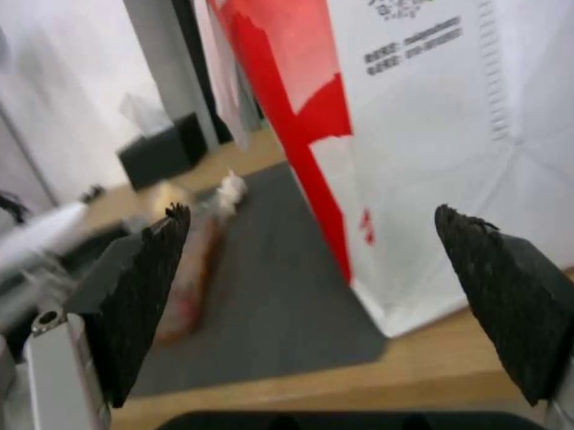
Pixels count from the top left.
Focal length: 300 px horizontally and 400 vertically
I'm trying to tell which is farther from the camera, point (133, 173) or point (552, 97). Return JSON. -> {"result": "point (133, 173)"}
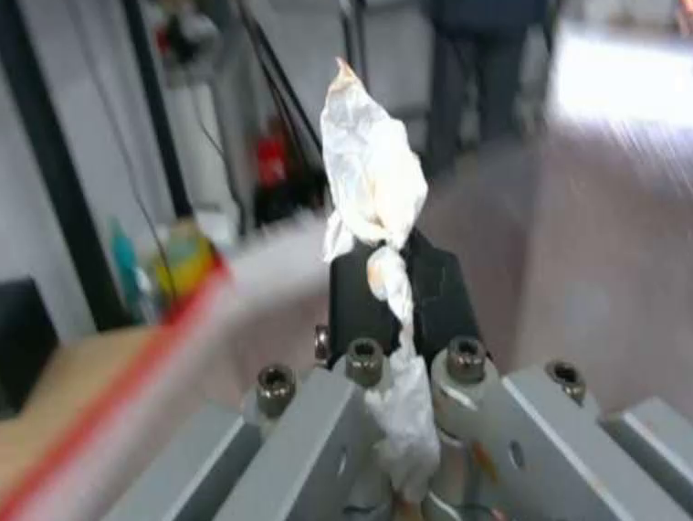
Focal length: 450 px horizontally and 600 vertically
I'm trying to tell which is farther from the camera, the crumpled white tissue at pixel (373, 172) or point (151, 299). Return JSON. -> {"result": "point (151, 299)"}
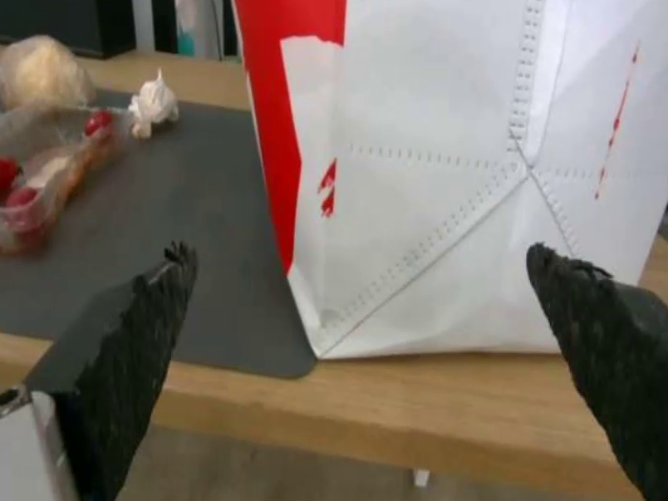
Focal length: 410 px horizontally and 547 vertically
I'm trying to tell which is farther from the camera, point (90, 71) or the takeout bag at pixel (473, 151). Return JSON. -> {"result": "point (90, 71)"}
